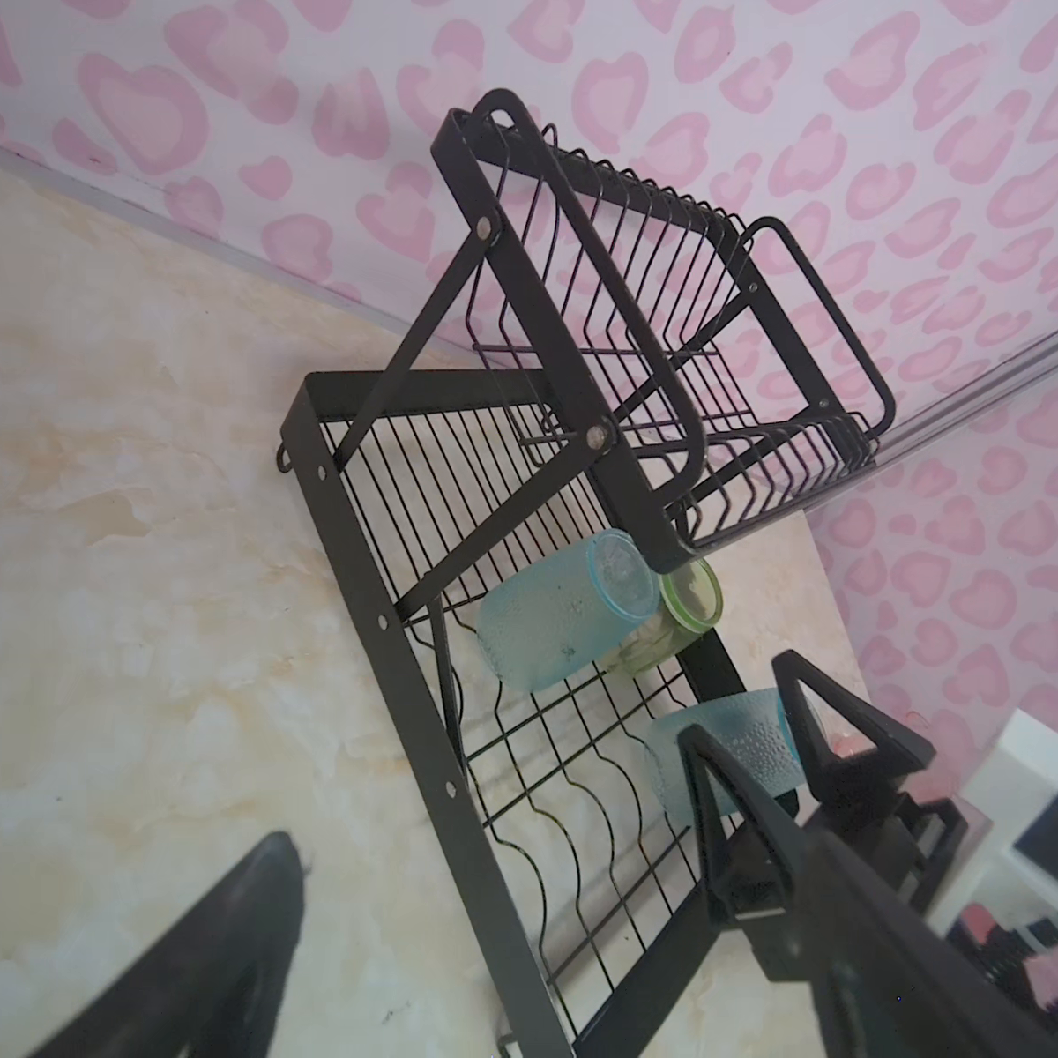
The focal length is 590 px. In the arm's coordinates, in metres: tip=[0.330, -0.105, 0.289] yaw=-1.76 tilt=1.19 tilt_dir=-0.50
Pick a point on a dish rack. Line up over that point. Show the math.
Dish rack: pixel (457, 472)
Where the gripper would land: (189, 940)
Offset right in the picture ~ 0.103 m
Offset up in the picture ~ 0.308 m
Picture right, in the arm's axes = (cos(yaw), sin(yaw)) = (cos(-1.76), sin(-1.76)) = (-0.188, -0.982)
Picture up, in the arm's axes = (-sin(yaw), cos(yaw)) = (0.982, -0.188)
Move = offset right * picture right + offset up * picture up = 0.103 * (-0.188, -0.982) + 0.308 * (0.982, -0.188) = (0.283, -0.159) m
Target = tip + move = (0.330, -0.105) + (0.283, -0.159) = (0.613, -0.264) m
Length of the move = sqrt(0.283**2 + (-0.159)**2) = 0.325 m
Lined up to begin with (within 0.02 m)? 0.325 >= 0.02, so no
